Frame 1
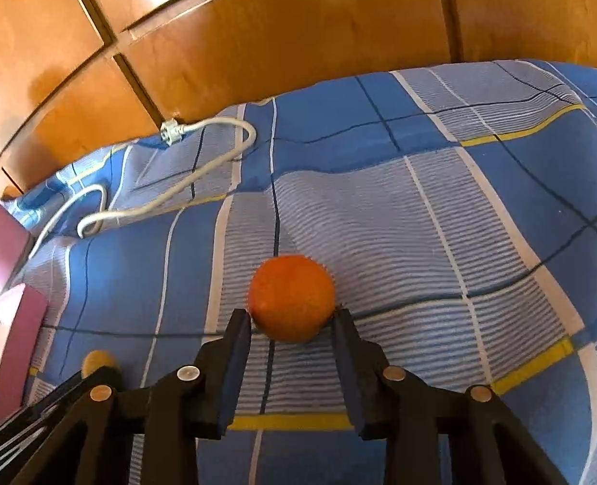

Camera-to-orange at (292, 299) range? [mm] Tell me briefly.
Close to 111 mm.
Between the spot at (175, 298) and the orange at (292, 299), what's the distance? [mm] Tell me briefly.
Just about 96 mm.
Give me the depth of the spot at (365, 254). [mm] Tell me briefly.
Approximately 150 mm.
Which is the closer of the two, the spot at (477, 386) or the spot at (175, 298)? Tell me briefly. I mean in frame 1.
Pretty sure it's the spot at (477, 386).
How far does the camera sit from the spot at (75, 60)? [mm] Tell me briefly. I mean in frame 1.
Roughly 249 mm from the viewpoint.
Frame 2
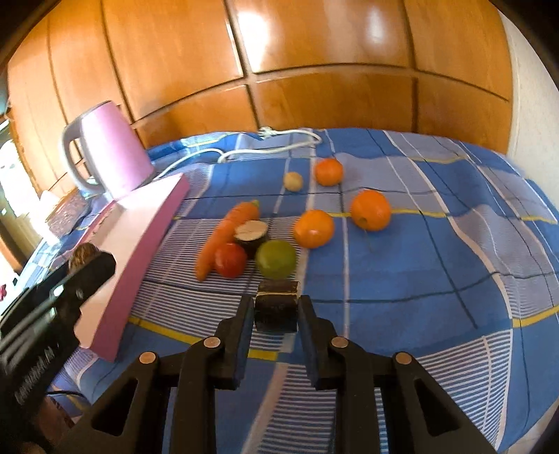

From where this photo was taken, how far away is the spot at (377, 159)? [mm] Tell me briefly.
About 303 mm.
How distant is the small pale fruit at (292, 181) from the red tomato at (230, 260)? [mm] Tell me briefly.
Somewhere around 144 mm.
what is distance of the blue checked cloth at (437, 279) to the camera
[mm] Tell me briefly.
Roughly 141 mm.
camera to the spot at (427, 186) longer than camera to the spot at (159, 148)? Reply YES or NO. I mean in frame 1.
NO
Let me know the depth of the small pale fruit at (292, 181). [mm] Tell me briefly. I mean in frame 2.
Roughly 269 mm.
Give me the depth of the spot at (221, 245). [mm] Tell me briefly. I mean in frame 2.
190 mm from the camera.
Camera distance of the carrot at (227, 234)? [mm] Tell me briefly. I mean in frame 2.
Looks like 198 mm.
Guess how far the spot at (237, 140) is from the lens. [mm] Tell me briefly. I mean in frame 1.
Close to 259 mm.
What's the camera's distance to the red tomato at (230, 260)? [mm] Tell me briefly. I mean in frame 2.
Estimated at 178 mm.
